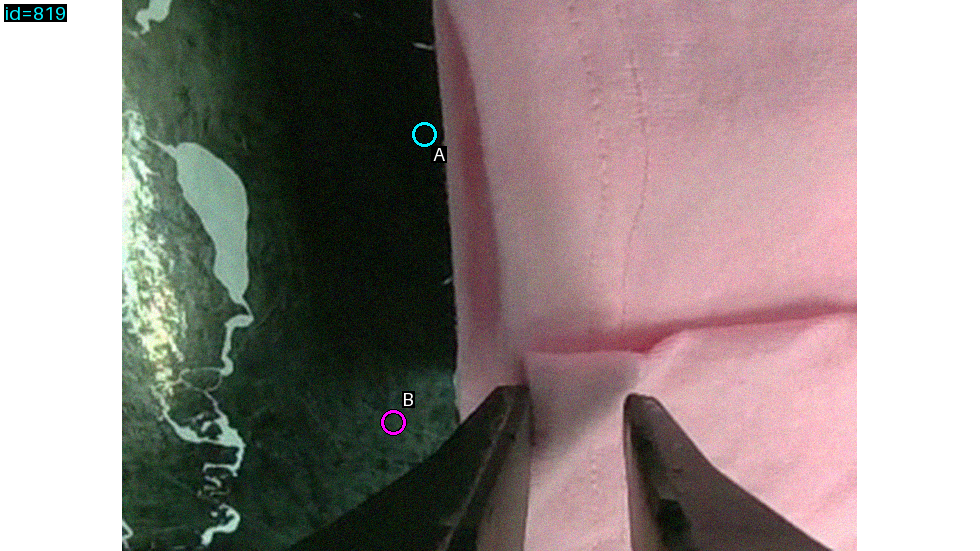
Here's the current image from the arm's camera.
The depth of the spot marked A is 5.4 in.
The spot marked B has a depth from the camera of 6.3 in.
